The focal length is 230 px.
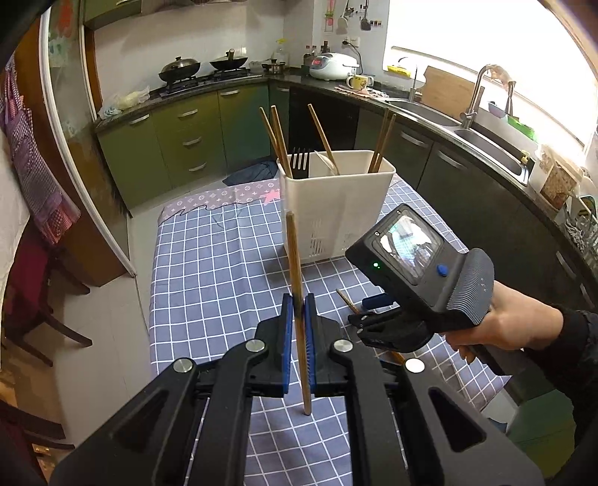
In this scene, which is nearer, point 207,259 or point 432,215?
point 207,259

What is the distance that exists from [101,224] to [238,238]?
0.96 meters

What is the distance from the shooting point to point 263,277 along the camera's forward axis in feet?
1.11

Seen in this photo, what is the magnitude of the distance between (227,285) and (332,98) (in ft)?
3.65

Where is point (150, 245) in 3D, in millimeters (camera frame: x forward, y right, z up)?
(1299, -970, -2)

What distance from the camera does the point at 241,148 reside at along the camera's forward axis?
1678 mm

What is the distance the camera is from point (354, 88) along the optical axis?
3.319 ft

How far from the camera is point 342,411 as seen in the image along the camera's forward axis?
0.21 meters

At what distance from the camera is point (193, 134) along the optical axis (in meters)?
1.36

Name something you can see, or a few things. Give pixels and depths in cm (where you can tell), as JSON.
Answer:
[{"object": "chair", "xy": [34, 299]}, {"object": "wooden chopstick", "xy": [295, 277], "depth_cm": 12.1}, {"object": "black fork", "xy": [300, 163], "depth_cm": 27.4}, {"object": "table", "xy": [209, 269], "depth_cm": 34.3}, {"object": "sink", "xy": [482, 138]}, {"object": "white utensil holder", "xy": [336, 209], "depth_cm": 28.0}]

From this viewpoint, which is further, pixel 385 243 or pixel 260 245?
pixel 260 245

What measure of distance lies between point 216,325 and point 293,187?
20.3cm

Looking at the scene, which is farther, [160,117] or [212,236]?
[160,117]

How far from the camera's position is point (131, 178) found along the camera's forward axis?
1.27 meters

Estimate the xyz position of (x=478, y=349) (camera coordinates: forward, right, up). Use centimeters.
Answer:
(14.3, 16.4, -9.5)

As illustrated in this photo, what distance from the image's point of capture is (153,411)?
4.8 centimetres

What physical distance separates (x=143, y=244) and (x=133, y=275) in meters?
0.26

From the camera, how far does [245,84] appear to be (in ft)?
4.28
